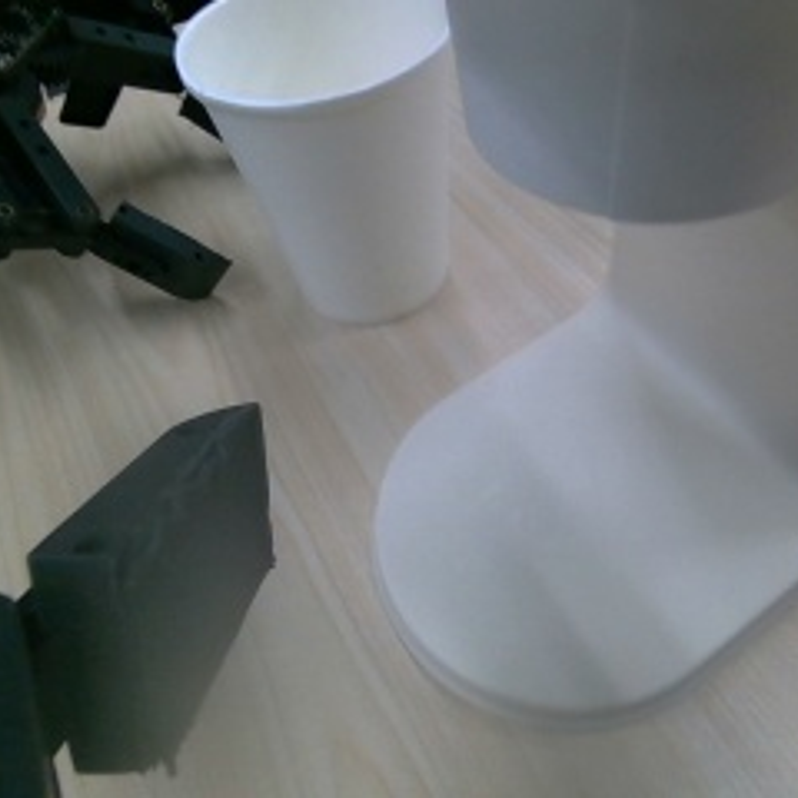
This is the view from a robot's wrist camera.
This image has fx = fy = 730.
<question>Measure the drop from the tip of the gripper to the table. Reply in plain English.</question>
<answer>I'd estimate 9.1 centimeters.</answer>
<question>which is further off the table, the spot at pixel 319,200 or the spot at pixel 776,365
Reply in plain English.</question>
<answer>It's the spot at pixel 319,200.</answer>
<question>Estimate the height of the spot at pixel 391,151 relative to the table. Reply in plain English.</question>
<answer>Its height is 6.9 centimeters.</answer>
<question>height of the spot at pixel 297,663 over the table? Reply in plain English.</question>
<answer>It's 0.0 centimeters up.</answer>
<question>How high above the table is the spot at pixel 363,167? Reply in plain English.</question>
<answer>Its height is 6.7 centimeters.</answer>
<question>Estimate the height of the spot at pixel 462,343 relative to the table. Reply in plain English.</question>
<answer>Its height is 0.0 centimeters.</answer>
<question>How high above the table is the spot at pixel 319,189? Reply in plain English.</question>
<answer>It's 6.2 centimeters up.</answer>
